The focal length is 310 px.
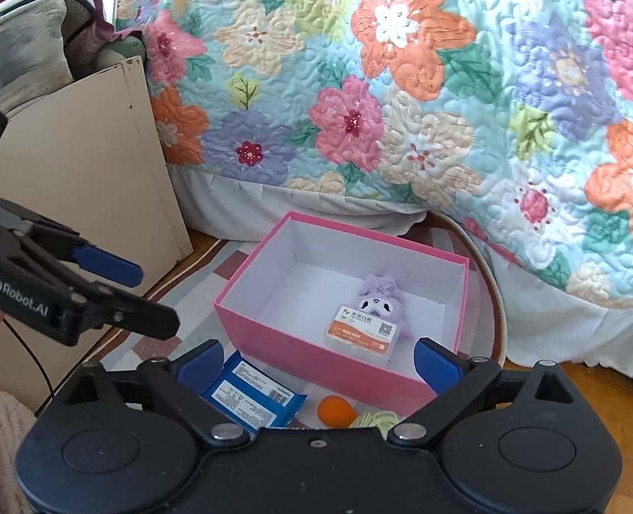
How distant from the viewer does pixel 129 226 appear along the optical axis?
1.424 ft

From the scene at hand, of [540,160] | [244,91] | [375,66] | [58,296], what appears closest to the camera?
[58,296]

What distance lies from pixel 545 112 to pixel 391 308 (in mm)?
328

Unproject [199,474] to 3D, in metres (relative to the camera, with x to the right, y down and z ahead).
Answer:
(-0.021, 0.038, 0.041)

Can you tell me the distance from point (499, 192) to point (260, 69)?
0.399 metres

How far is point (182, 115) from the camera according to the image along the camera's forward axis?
1.482 feet

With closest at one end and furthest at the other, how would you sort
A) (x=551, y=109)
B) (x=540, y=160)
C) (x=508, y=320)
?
1. (x=551, y=109)
2. (x=540, y=160)
3. (x=508, y=320)

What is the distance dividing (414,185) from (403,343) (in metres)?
0.225

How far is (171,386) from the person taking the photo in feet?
0.220

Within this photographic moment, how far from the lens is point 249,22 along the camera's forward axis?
398 mm

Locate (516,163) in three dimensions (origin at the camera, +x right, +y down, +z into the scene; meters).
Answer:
(0.234, -0.113, 0.298)

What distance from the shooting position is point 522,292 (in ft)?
1.160

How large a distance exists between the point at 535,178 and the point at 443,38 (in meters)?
0.192

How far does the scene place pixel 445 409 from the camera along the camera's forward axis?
0.200 ft

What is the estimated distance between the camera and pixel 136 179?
1.370 feet

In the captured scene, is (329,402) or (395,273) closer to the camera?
(329,402)

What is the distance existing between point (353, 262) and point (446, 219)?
163 mm

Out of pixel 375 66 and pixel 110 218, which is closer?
pixel 375 66

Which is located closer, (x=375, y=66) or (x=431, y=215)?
(x=375, y=66)

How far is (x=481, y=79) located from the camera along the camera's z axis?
262mm

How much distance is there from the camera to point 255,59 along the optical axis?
1.387ft

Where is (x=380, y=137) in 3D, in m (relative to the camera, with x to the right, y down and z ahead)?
(0.087, -0.163, 0.392)

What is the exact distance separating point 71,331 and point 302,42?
502 mm
